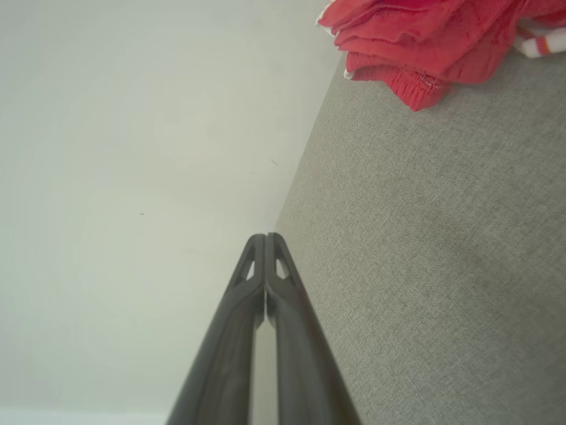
Estimate depth: point 411,270. Answer in inches. Return JSON.
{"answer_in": 7.6}
Tell me the distance from the viewpoint to point 453,242. Answer in inches. Return JSON.
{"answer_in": 6.7}
Point 491,139 is how far from point 427,238? Answer in inches. Return JSON.
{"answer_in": 2.6}
How far off is point 510,258 from whoever took this picture? Answer in inches. Return JSON.
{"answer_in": 5.5}
